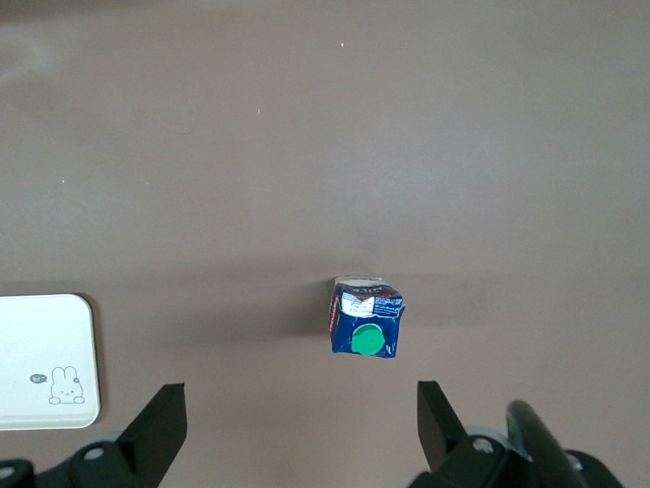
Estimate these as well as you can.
1. Need depth of the surface at [380, 261] from the camera. (in cm) Digits only.
59.9
2. What's the depth to the surface at [580, 205] (cm)? Digits only.
57.9
3. From where this photo was taken, how far away is the milk at [365, 321] (cm)? Digits only.
40.5
4. Judging from the image, how far is the milk at [365, 321] from the surface at [450, 415] (cm)? Digits only.
28.6
5. which is deeper the surface at [612, 46] or the surface at [450, 415]
surface at [612, 46]
